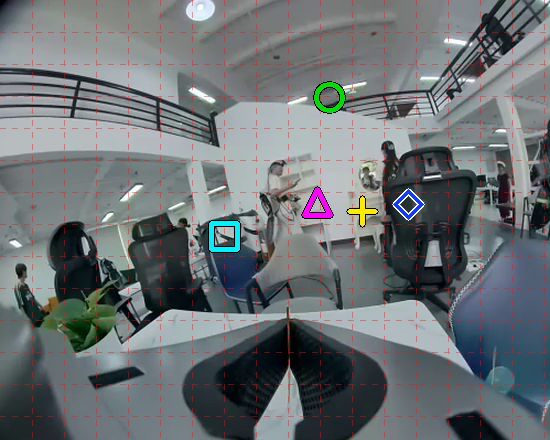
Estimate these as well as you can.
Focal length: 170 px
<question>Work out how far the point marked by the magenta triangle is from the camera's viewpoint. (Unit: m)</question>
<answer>3.04</answer>
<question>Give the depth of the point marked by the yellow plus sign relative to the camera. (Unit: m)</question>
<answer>2.64</answer>
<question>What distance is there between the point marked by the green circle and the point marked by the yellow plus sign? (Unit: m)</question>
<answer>6.27</answer>
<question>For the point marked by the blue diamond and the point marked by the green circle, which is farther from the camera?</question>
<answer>point marked by the green circle</answer>
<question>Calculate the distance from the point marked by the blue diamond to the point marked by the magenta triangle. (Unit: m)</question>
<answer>2.31</answer>
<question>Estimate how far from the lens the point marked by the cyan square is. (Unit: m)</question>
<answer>2.59</answer>
